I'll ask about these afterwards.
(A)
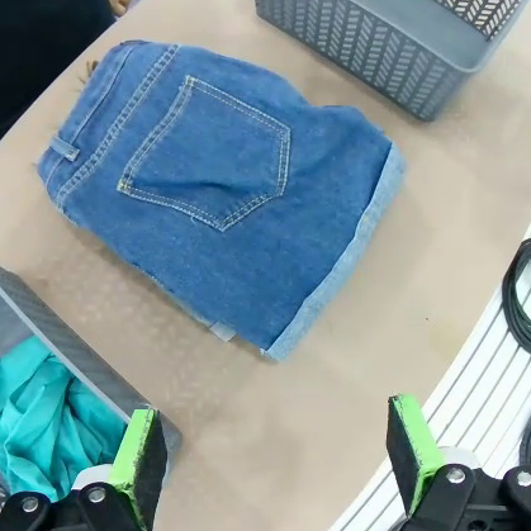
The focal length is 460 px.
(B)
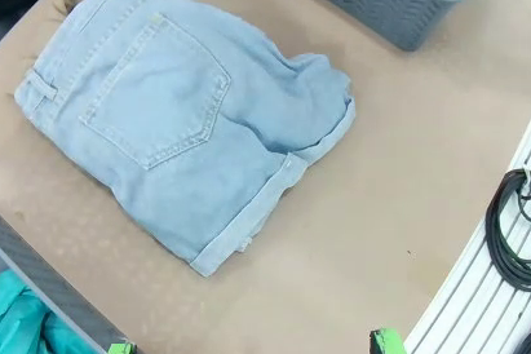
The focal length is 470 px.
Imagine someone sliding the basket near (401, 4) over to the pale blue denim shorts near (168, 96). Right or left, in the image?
Left
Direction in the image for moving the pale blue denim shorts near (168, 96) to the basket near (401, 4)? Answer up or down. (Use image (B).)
Up
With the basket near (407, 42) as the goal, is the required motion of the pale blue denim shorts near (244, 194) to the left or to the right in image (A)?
Right
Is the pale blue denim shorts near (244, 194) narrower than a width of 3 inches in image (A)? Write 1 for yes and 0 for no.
0
